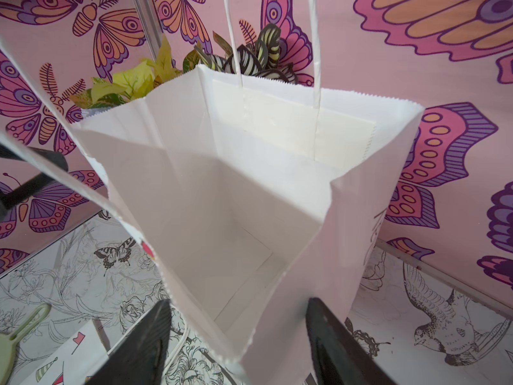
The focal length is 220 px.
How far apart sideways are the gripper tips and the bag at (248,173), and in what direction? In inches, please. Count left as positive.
-0.4
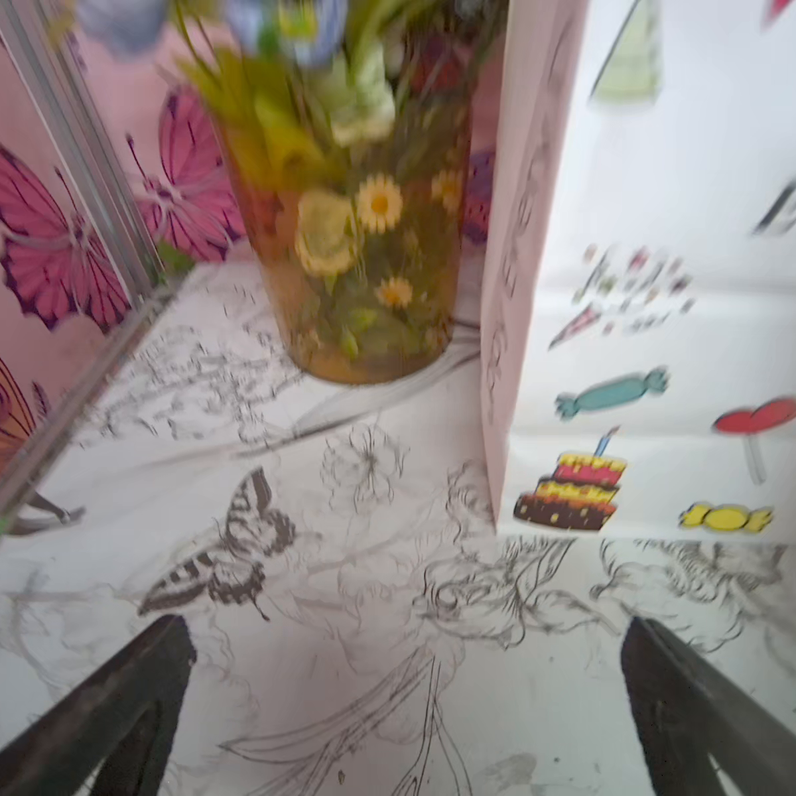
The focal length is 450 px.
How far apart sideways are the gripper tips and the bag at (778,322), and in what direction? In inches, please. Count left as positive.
-4.7
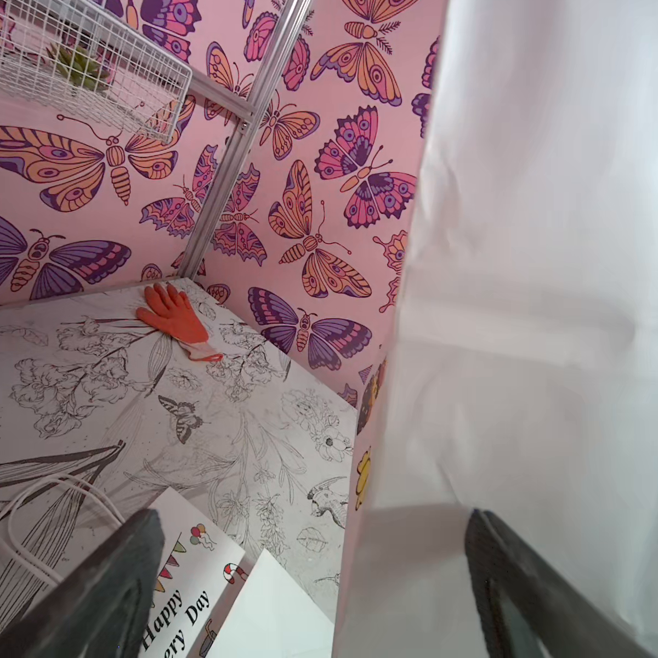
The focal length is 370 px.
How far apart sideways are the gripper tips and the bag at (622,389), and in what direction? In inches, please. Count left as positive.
-2.8
